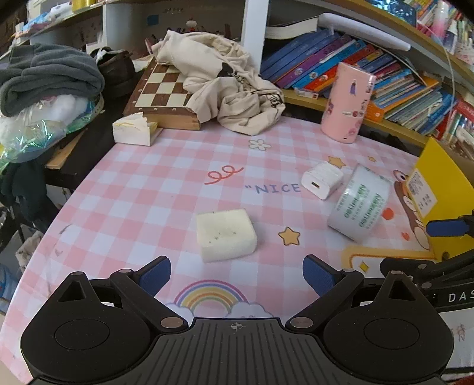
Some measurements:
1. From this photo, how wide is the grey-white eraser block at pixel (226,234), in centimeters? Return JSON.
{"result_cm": 5.5}
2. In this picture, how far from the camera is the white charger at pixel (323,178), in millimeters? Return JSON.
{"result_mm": 285}
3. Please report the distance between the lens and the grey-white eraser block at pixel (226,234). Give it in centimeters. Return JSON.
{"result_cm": 20.6}
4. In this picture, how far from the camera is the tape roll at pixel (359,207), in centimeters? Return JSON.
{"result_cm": 20.0}
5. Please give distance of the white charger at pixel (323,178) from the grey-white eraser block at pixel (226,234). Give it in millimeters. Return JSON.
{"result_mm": 163}
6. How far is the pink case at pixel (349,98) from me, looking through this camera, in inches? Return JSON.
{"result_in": 14.0}
